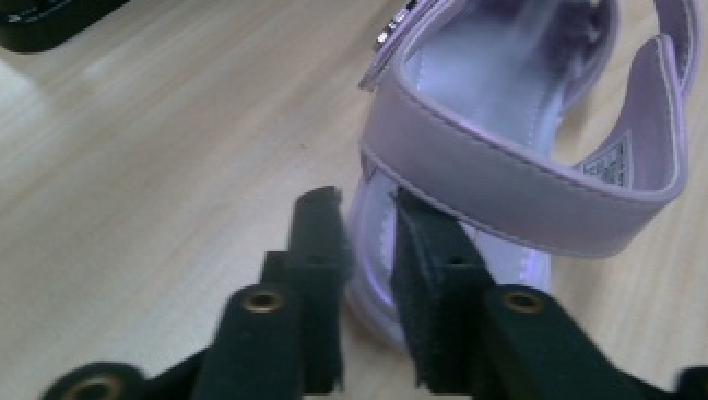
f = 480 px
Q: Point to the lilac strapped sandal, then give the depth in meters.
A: column 523, row 119, 0.167 meters
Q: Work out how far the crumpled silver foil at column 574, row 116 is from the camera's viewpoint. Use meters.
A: not in frame
